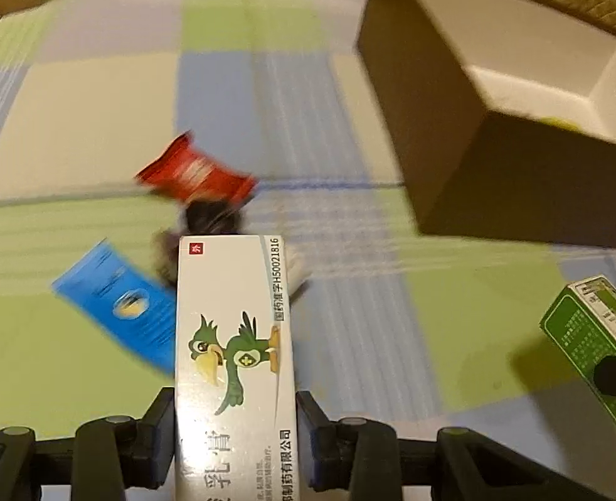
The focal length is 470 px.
<question>Of the red sachet seen at (197,175) and the green-and-white spray box seen at (593,337), which has the smaller depth?
(A) the green-and-white spray box
(B) the red sachet</question>
<answer>(A) the green-and-white spray box</answer>
<question>What's the distance between the blue packet seen at (119,307) and pixel (522,86)?
(A) 102.9cm
(B) 49.7cm</question>
<answer>(B) 49.7cm</answer>
<question>How far is the open brown cardboard box seen at (533,184) away from the green-and-white spray box seen at (593,337)?
(A) 12.1cm
(B) 24.6cm
(C) 5.9cm</question>
<answer>(A) 12.1cm</answer>
<question>Between the blue packet seen at (119,307) and the white ointment box seen at (233,366), which is nearer the lens?
(A) the white ointment box
(B) the blue packet</question>
<answer>(A) the white ointment box</answer>
<question>I'm trying to figure out if pixel (232,459) or the open brown cardboard box seen at (533,184) is closer to the camera. Which?
(A) pixel (232,459)
(B) the open brown cardboard box seen at (533,184)</question>
<answer>(A) pixel (232,459)</answer>
<question>I want to know how far pixel (420,64) is from the camera.
(A) 31.2cm
(B) 53.5cm
(C) 10.6cm
(D) 18.2cm</question>
<answer>(A) 31.2cm</answer>
<question>is pixel (21,187) closer than 23cm to the camera
(A) No
(B) Yes</question>
<answer>(A) No</answer>
<question>Guess how far pixel (522,86) is from the lens.
(A) 8.1cm
(B) 27.0cm
(C) 49.5cm
(D) 14.8cm</question>
<answer>(C) 49.5cm</answer>
